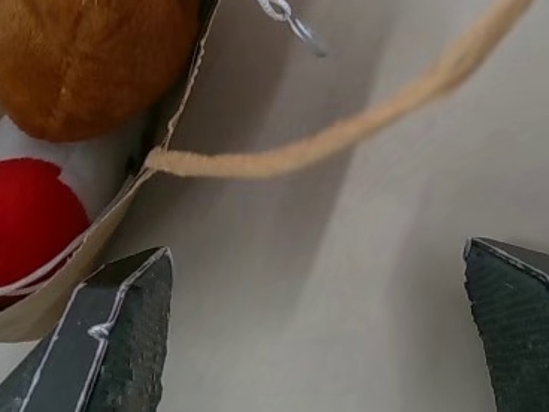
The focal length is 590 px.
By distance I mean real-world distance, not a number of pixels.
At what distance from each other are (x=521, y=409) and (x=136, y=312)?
0.179ft

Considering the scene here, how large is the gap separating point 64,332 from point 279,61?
0.404ft

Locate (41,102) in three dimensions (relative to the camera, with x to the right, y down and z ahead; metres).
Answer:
(-0.059, -0.026, 0.148)

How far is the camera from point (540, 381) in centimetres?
7.7

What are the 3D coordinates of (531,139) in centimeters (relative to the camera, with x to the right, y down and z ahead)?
(4.6, -1.2, 10.6)

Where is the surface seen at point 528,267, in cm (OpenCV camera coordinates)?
(3.6, 0.9, 8.4)

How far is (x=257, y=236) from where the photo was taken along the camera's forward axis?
0.511ft

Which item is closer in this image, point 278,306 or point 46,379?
point 46,379

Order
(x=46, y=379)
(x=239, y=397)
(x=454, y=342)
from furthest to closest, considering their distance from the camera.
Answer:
(x=239, y=397), (x=454, y=342), (x=46, y=379)

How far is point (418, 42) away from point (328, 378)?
0.078 meters

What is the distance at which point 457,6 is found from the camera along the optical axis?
131 mm

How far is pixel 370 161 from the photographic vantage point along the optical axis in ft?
0.442

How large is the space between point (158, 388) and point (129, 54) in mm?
81

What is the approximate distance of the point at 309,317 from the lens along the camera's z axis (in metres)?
0.134

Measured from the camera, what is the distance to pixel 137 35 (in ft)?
0.451

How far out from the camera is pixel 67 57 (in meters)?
0.137

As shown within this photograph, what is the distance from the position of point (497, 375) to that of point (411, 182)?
45 mm

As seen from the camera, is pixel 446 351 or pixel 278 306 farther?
pixel 278 306

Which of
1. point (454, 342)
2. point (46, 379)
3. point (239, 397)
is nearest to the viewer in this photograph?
point (46, 379)

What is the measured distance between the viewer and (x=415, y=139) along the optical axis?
127 millimetres

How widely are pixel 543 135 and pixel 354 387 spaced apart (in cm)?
6.0

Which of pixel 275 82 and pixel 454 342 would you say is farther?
pixel 275 82

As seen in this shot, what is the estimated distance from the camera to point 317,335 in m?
0.130
